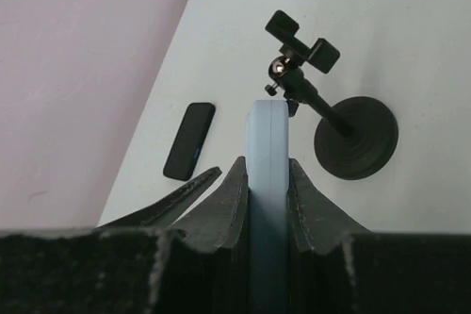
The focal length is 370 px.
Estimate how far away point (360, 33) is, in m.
0.55
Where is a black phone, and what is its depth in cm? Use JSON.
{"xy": [184, 156], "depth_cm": 67.5}
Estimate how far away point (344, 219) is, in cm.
8.6
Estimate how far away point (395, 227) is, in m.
0.40
